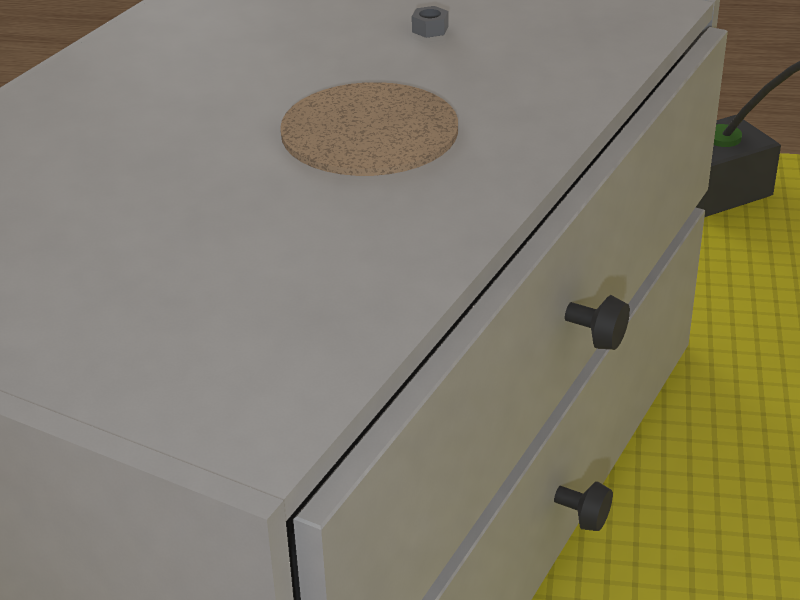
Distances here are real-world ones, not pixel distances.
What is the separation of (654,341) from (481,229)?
27.8 cm

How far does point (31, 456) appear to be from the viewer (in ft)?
1.789

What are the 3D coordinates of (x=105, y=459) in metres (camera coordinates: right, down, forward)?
(-0.110, 0.060, 0.521)

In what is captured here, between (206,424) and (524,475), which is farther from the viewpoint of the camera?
(524,475)

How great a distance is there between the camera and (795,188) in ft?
3.805

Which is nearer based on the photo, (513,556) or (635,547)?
(513,556)

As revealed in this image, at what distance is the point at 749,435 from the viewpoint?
0.914 m

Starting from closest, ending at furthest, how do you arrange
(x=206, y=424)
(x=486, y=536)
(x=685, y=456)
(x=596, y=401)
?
(x=206, y=424) → (x=486, y=536) → (x=596, y=401) → (x=685, y=456)

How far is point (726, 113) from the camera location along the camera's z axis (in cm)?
266.5

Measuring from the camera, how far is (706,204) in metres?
1.117

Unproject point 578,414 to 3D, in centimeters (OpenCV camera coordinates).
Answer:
(9.9, 6.3, 77.0)

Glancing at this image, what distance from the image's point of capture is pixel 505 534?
70.9 cm

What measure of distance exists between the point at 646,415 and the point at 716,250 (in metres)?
0.211

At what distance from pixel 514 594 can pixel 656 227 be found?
226 mm

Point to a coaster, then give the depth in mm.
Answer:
[369,129], 709 mm

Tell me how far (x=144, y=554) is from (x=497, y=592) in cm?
24.1

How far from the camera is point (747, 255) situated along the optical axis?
1082mm

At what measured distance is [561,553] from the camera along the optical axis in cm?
83.3
